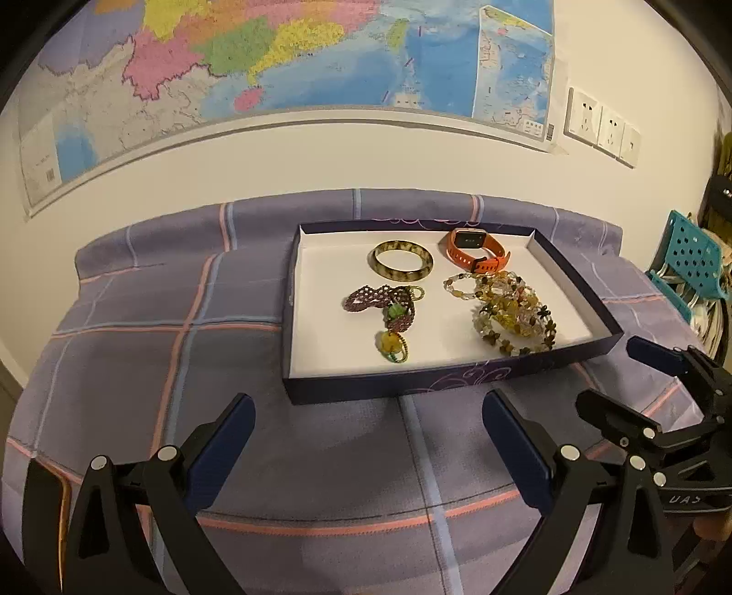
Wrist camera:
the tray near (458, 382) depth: 178 mm
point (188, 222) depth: 303 mm
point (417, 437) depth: 159 mm
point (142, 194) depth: 275 mm
